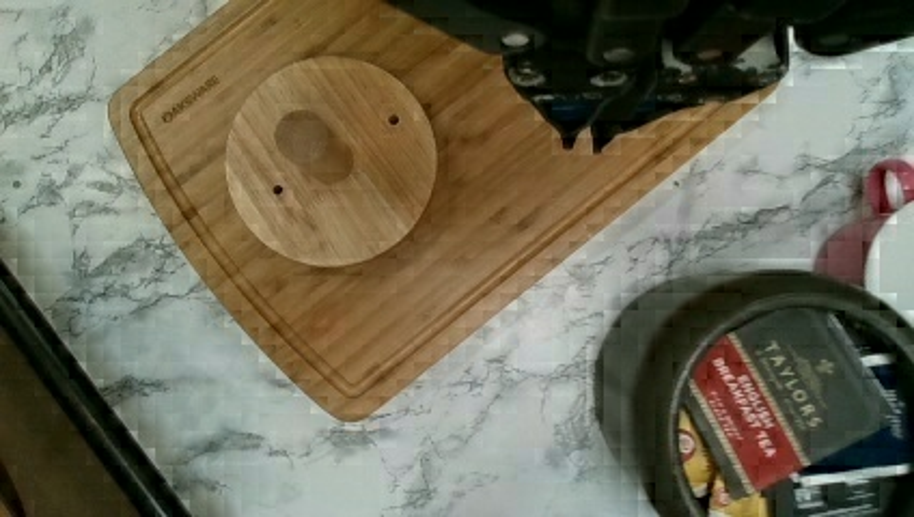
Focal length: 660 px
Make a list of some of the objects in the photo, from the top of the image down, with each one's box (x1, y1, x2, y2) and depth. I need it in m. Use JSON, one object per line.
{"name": "wooden cutting board", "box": [110, 0, 759, 420], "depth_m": 0.465}
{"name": "round wooden lid", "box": [226, 56, 438, 267], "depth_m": 0.403}
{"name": "red mug", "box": [815, 159, 914, 287], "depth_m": 0.432}
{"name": "dark round pot", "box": [595, 271, 914, 517], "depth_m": 0.347}

